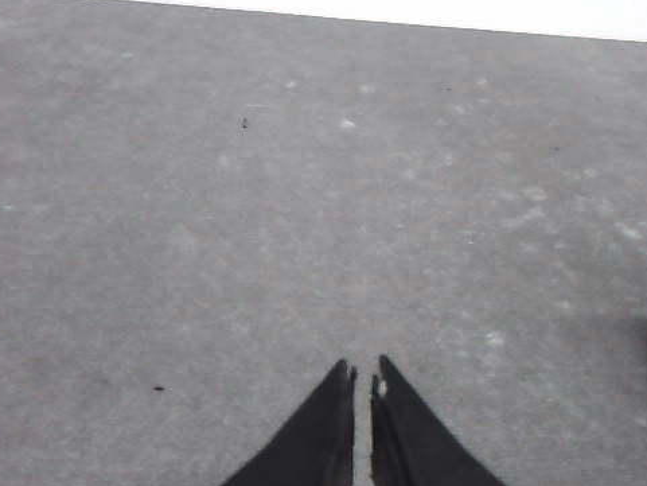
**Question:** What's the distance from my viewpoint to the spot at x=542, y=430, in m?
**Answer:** approx. 0.250 m

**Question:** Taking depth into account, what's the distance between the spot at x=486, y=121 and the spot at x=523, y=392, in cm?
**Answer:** approx. 28.8 cm

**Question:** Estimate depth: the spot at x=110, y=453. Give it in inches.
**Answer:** approx. 9.1 in

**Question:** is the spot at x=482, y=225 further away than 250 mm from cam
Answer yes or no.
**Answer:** yes

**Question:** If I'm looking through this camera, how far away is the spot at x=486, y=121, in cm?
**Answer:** approx. 49.6 cm

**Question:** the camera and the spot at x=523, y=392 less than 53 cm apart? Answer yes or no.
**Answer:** yes

